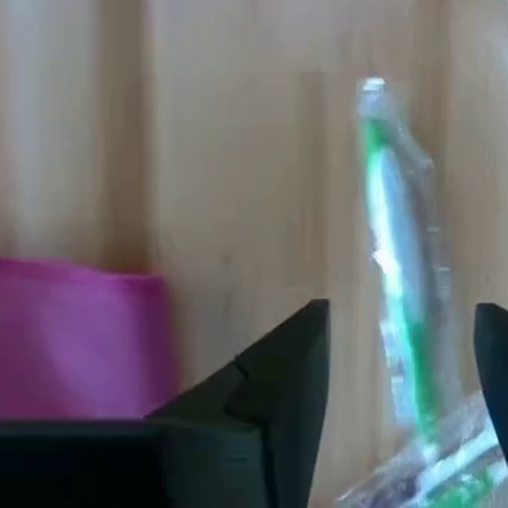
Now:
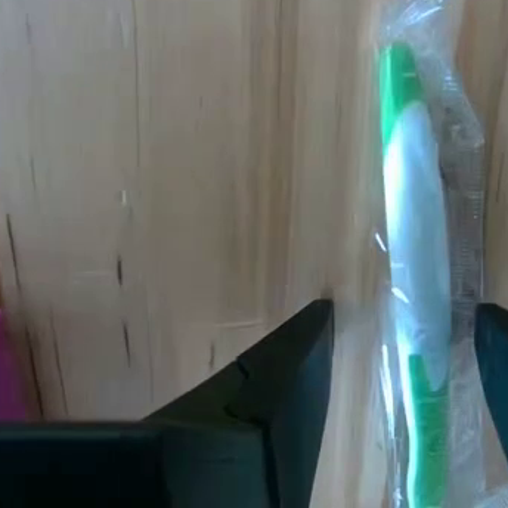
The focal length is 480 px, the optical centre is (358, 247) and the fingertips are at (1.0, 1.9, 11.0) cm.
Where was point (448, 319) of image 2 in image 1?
[424, 284]
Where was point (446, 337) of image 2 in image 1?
[424, 294]
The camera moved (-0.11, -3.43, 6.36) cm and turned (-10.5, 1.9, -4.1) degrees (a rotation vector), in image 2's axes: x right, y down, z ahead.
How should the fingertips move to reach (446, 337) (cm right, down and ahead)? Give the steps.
Match in image 1: (424, 294)
Lens distortion: small
With the camera's turn undone = (424, 294) rotated by (10.5, -1.9, 4.1) degrees = (407, 210)
Parallax in y = 210 - 337 = -127 px
Pixels from centre = 210 - 247 = -37 px
Depth = (focal length × move down - pixels from centre × move ahead) / parallax = (480 × (-3.43) - (-37) × 6.36) / (-127) = (-1646.4 - (-235.32)) / (-127) = -1411.08 / (-127) = 11.1 cm
Right of the camera = (x - centre x) × depth / focal length = (446 - 358) × 11.1 / 480 = 2.0 cm
Down from the camera = (y - centre y) × depth / focal length = (337 - 247) × 11.1 / 480 = 2.1 cm
Offset = (right, down, depth) - fingertips = (2.0, 2.1, 11.1) - (1.0, 1.9, 11.0) = (1.0, 0.2, 0.1) cm
Between the fingers? yes
